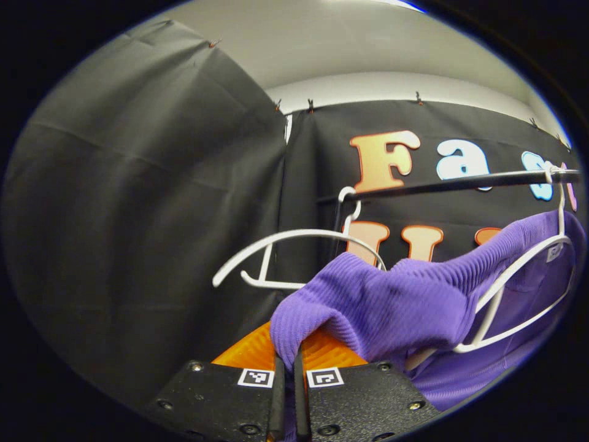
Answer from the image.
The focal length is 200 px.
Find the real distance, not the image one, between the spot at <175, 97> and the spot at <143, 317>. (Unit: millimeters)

~676mm

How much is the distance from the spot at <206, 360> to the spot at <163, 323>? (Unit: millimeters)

~222mm

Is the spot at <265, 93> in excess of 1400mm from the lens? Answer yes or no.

no

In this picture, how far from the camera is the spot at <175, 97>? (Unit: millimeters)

~375mm

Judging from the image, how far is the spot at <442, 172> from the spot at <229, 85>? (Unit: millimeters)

~875mm

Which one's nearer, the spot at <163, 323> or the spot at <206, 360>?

the spot at <163, 323>

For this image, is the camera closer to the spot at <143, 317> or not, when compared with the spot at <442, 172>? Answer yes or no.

yes

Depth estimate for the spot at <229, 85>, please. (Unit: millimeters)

~557mm

